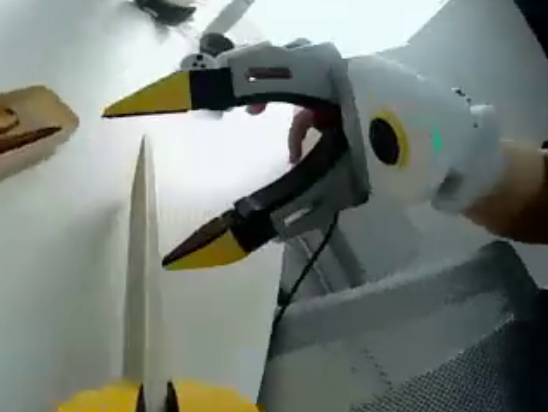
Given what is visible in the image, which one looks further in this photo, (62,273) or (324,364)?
(324,364)

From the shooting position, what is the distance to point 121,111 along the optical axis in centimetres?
17.2

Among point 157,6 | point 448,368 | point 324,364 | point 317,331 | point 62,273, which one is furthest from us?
point 157,6

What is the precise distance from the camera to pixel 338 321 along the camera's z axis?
1.133 feet

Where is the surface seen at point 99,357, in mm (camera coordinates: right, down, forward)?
(-91, 83, 169)

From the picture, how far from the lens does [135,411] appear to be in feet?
0.262

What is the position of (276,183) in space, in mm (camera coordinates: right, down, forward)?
(2, -13, 215)

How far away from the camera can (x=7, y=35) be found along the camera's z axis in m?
0.256

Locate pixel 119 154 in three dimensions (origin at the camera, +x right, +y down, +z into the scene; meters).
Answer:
(-0.136, -0.047, 0.302)

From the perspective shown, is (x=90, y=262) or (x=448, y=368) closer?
(x=90, y=262)

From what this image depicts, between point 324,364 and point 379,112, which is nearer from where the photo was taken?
point 379,112

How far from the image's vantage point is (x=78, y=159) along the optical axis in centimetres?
24.8

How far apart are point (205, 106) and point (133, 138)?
0.617 feet

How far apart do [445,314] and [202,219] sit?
0.260m

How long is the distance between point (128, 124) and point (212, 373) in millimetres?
256

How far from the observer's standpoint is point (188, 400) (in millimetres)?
89

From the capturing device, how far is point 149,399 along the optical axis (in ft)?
0.303

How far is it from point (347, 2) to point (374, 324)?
2.068m

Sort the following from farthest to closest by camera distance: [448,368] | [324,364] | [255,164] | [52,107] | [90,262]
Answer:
[255,164] > [324,364] > [448,368] > [52,107] > [90,262]

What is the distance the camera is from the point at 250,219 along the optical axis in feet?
0.680

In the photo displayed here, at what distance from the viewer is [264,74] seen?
0.610 ft

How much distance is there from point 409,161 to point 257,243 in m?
0.100
